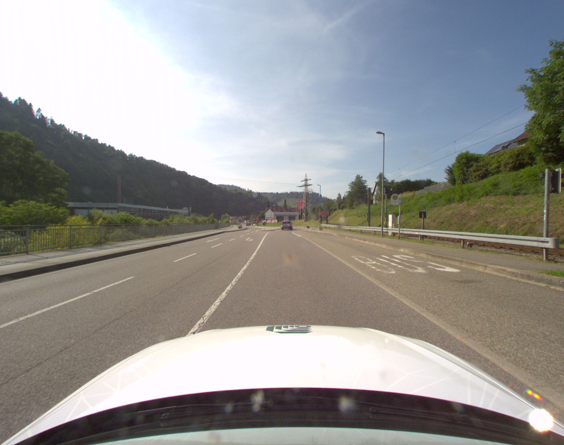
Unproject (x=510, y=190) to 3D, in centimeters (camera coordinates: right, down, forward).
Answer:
(2118, -292, 2529)

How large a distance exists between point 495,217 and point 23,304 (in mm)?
29127

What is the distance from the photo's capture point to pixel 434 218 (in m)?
33.6

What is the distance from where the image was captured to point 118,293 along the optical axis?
609 centimetres

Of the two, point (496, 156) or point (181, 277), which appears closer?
point (181, 277)

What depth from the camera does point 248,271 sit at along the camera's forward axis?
8390 millimetres

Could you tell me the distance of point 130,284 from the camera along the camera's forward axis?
6.92m

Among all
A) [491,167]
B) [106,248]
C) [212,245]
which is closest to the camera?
[106,248]

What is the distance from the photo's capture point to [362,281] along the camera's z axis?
681 cm

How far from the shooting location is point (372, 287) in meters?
6.22

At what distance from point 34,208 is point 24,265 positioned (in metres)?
58.9

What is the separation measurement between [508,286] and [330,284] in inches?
151

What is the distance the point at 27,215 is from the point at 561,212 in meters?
72.3

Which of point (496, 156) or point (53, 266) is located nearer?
point (53, 266)

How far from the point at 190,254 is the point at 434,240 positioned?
45.8 ft

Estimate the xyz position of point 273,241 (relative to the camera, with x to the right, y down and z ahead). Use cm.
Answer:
(-59, 137, 2059)

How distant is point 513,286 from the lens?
5.91 metres

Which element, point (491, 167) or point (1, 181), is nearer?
point (491, 167)

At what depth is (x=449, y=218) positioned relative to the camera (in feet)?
99.4

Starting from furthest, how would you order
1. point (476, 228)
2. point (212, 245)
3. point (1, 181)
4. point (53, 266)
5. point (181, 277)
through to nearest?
1. point (1, 181)
2. point (476, 228)
3. point (212, 245)
4. point (53, 266)
5. point (181, 277)

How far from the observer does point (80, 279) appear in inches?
301

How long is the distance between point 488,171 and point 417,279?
36896 mm

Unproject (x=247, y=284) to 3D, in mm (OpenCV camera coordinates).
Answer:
(-842, 1501, 6741)
